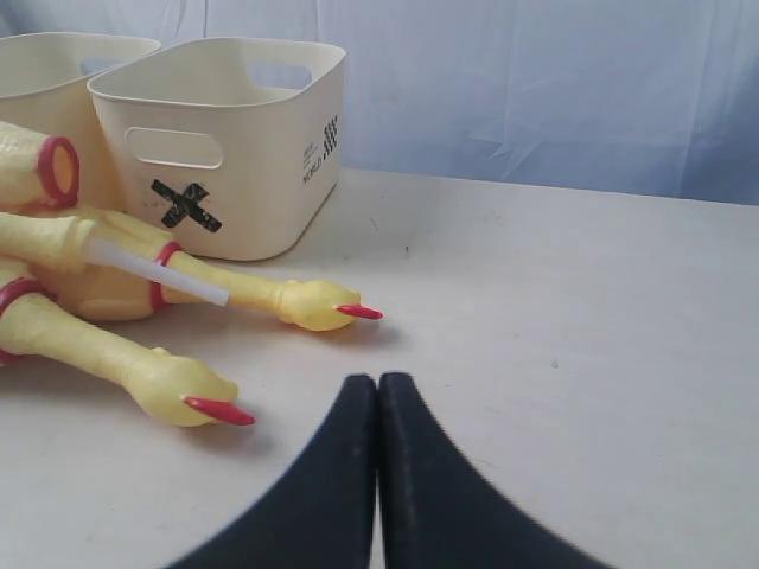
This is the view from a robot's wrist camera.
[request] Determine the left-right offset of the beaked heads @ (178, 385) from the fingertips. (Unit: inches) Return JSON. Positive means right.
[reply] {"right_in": -4.2}
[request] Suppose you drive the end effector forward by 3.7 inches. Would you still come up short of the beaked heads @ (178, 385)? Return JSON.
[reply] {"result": true}
